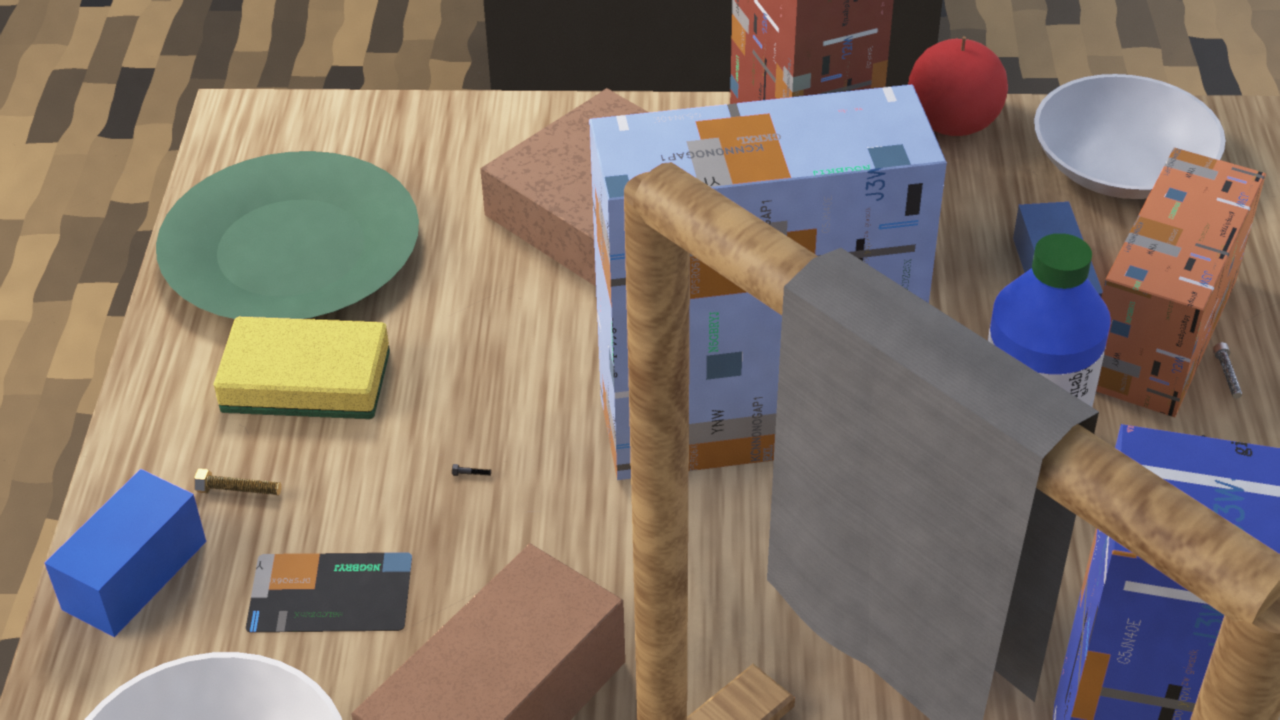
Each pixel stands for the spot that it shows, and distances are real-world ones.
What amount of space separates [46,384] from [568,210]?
4.499ft

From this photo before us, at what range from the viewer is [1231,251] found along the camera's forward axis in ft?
3.616

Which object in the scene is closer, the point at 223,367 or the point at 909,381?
the point at 909,381

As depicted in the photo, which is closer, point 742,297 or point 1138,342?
point 742,297

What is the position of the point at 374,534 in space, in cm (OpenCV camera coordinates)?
(-15.0, 9.8, 106.8)

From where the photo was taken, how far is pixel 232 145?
4.340 feet

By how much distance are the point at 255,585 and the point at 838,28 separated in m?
0.487

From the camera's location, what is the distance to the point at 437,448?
43.89 inches

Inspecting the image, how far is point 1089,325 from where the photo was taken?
3.334ft

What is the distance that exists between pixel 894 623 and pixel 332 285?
0.624 metres

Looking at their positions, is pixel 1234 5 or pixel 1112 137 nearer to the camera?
pixel 1112 137

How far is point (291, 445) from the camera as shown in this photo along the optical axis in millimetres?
1118

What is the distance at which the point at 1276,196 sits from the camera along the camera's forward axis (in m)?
1.268

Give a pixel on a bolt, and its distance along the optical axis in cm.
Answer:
(469, 471), 109.5 cm

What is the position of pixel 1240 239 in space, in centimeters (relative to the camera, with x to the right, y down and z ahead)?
(35.9, -7.2, 113.3)

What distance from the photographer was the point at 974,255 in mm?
1230

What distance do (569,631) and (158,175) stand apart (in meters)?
1.879

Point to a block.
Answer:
[126, 552]

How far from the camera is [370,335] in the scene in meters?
1.148
